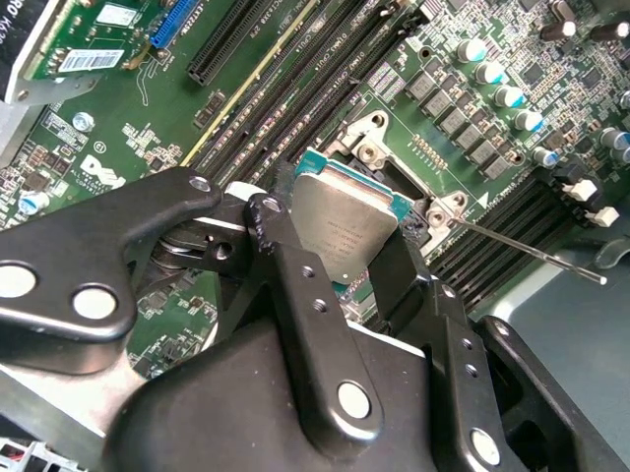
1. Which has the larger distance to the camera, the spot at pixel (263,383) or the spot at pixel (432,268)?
spot at pixel (432,268)
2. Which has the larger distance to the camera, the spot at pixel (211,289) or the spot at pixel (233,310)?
spot at pixel (211,289)
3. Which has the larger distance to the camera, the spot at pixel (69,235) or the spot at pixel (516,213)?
spot at pixel (516,213)
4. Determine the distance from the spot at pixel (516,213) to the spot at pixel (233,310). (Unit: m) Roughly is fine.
0.15
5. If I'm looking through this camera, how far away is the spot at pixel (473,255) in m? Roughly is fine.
0.20
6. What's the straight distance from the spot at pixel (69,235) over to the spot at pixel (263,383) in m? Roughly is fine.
0.04
